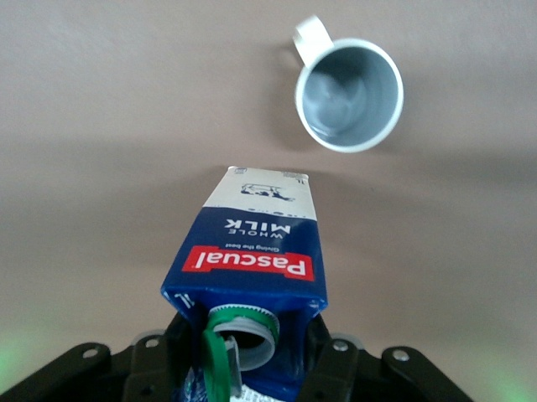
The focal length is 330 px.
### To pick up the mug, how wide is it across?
8.0 cm

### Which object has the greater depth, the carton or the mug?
the mug

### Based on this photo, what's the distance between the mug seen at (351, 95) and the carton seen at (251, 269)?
25.7 cm

